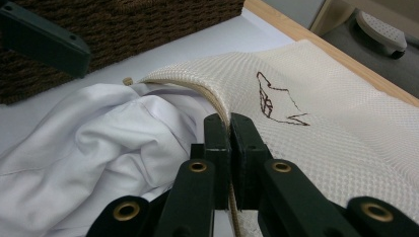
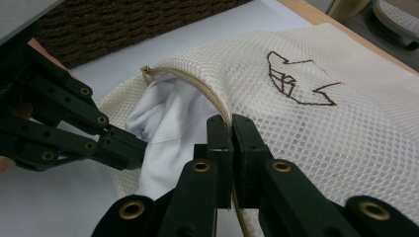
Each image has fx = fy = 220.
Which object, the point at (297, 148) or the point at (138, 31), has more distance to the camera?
My answer is the point at (138, 31).
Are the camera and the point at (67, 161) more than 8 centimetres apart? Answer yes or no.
yes
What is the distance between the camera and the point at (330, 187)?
Roughly 14 centimetres.
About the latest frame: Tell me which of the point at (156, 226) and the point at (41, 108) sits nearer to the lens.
Pretty sure it's the point at (156, 226).
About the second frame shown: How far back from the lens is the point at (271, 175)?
It's about 7 centimetres away.
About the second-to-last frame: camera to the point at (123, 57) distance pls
Estimated at 29 centimetres.
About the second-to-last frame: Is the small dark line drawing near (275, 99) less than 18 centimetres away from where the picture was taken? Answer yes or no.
no
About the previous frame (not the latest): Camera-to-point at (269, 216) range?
That's 7 centimetres.
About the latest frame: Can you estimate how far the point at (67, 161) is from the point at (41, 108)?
Straight line: 4 centimetres.
